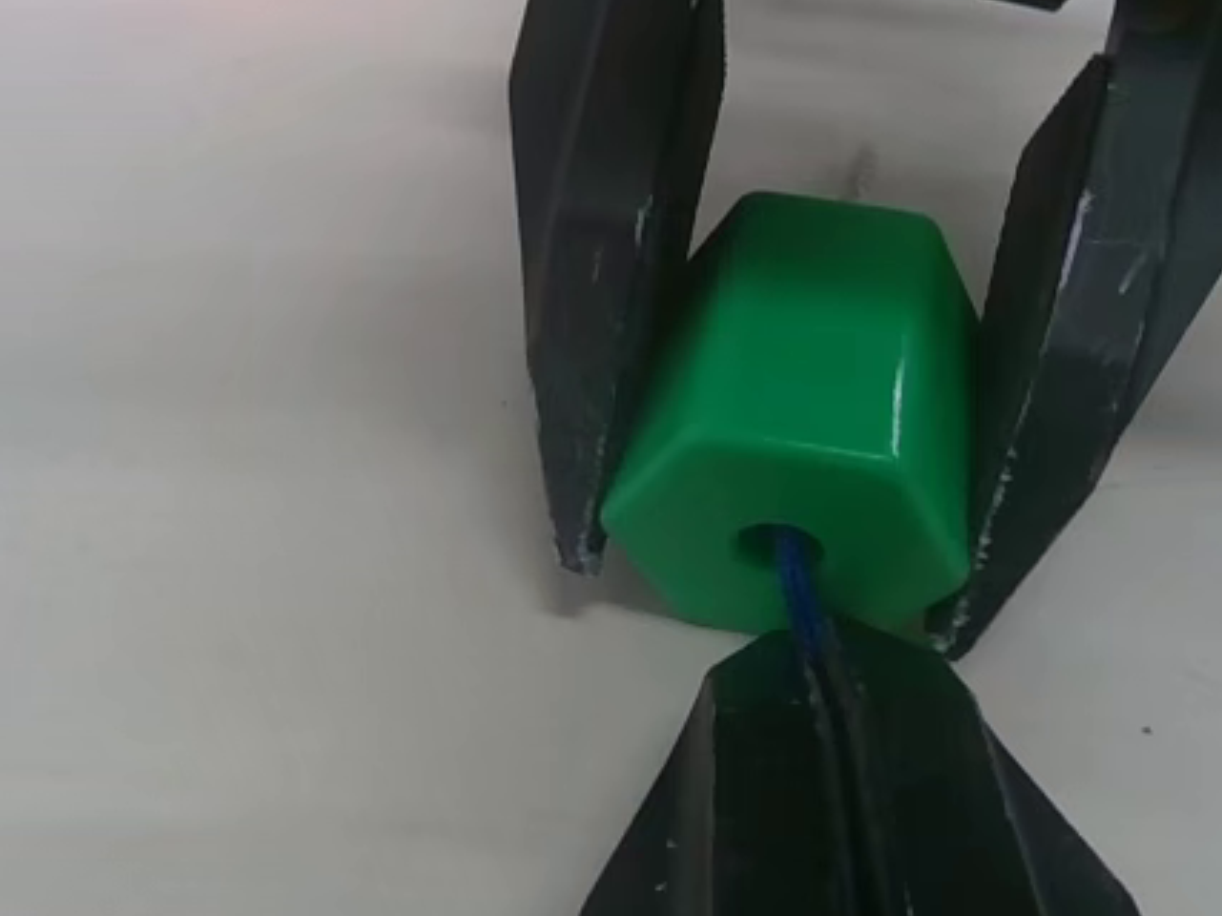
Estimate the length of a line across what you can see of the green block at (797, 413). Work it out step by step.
Real size ~ 2.7 cm
Edge pixels: (644, 410), (965, 418)
Apparent size = sqrt((965 - 644)**2 + (418 - 410)**2) = 321 px
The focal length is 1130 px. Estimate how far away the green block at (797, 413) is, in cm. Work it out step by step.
Distance from the camera = focal length * real size / apparent size = 1130 * 2.7 / 321 = 9.5 cm
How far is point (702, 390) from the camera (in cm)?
9.0
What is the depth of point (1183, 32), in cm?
9.0
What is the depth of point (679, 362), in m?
0.094
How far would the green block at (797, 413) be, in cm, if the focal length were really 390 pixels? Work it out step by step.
Distance from the camera = focal length * real size / apparent size = 390 * 2.7 / 321 = 3.3 cm
